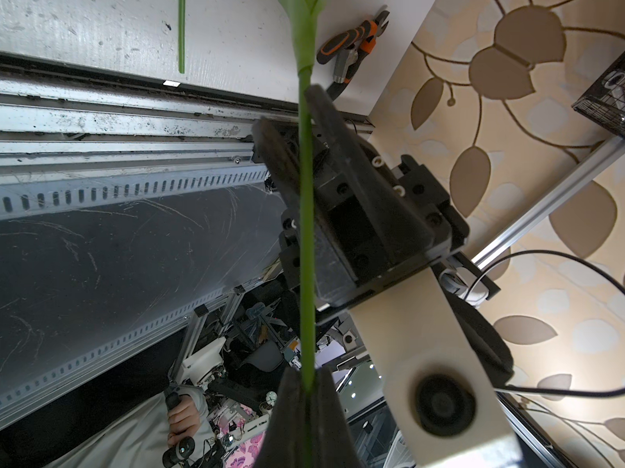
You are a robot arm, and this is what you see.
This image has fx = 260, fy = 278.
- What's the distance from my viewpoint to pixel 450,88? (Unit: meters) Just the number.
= 0.604
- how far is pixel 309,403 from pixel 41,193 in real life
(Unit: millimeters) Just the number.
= 322
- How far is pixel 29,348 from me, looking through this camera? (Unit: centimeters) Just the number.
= 36.2
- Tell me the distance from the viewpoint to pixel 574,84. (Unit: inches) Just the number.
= 19.4
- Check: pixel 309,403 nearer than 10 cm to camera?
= yep
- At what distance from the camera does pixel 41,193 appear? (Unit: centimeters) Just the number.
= 24.8
